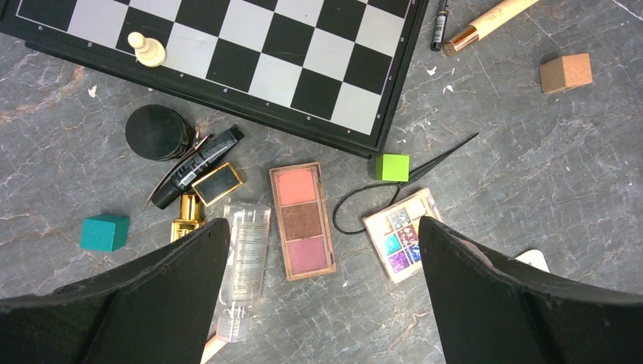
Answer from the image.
Give me the width of the pink eyeshadow palette near <296, 180>, please. Reply in plain English.
The real width of the pink eyeshadow palette near <296, 180> is roughly 4.5 cm.
What does the pink eyeshadow palette near <296, 180> measure lengthwise? Reply in plain English.
The object referred to as the pink eyeshadow palette near <296, 180> is roughly 10.6 cm long.
For a 4.9 cm opening, is the white pawn narrow enough?
yes
How far is the pink eyeshadow palette near <296, 180> to the mascara tube near <206, 158>? Reply in plain English.
The distance separating the pink eyeshadow palette near <296, 180> and the mascara tube near <206, 158> is roughly 8.1 cm.
How far apart, point to point, are the white pawn near <148, 47> and the chessboard near <296, 64>? Reply in plain English.
Between the white pawn near <148, 47> and the chessboard near <296, 64>, the distance is 11.1 cm.
